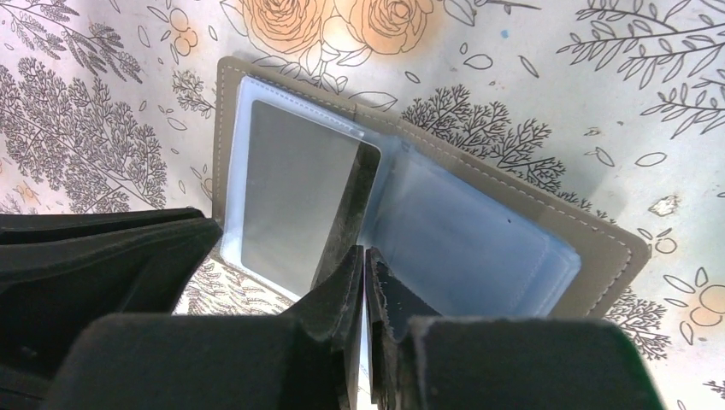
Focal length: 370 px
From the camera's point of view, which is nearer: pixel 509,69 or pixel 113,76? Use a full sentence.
Of pixel 509,69 and pixel 113,76, the shallower in depth is pixel 509,69.
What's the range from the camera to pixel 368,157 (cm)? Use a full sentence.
Pixel 368,157 has a depth from the camera of 14 centimeters.
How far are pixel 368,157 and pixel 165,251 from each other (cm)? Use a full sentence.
The actual distance between pixel 368,157 and pixel 165,251 is close to 9 centimeters.
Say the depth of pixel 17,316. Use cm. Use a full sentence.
In camera coordinates, pixel 17,316 has a depth of 11 centimeters.
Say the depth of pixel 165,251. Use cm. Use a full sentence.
Pixel 165,251 has a depth from the camera of 15 centimeters.
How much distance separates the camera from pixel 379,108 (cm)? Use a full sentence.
Relative to the camera, pixel 379,108 sits at a depth of 14 centimeters.
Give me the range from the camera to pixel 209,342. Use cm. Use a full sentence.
Pixel 209,342 is at a depth of 3 centimeters.
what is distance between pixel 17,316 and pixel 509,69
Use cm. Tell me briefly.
Straight-line distance, pixel 17,316 to pixel 509,69: 17 centimeters.
